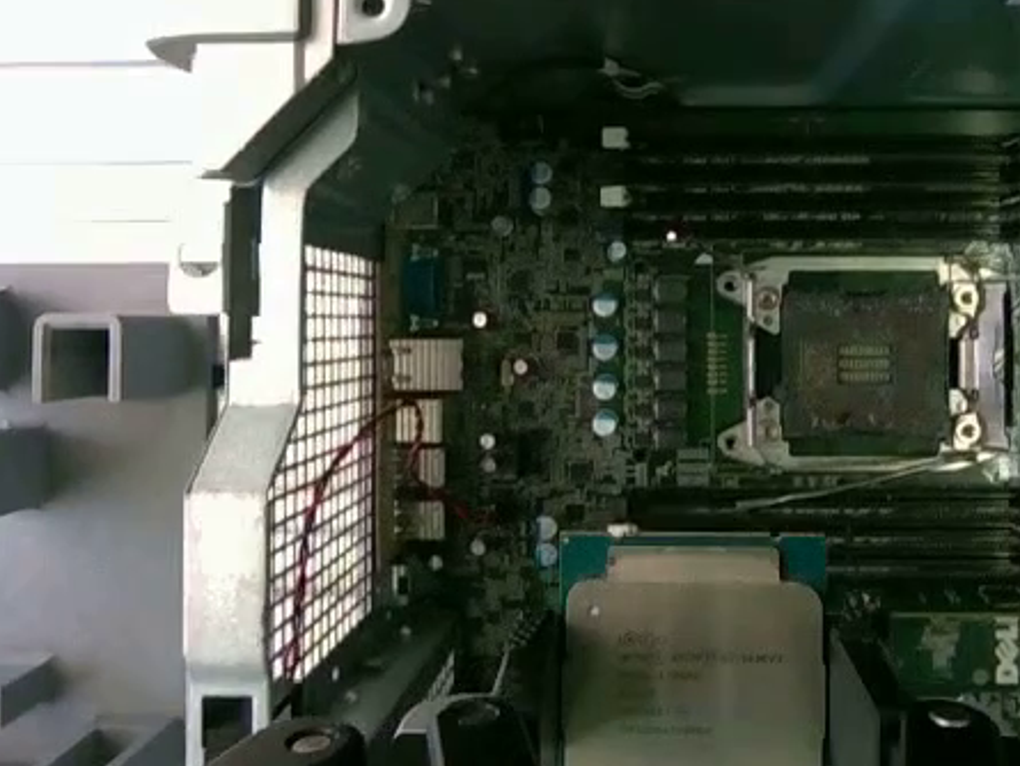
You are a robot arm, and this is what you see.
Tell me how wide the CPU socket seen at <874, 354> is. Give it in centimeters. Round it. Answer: roughly 9 cm
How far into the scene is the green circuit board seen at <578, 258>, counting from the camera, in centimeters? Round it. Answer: roughly 33 cm
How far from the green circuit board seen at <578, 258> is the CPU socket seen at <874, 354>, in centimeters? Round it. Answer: roughly 11 cm
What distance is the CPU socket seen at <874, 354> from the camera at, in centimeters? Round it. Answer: roughly 32 cm
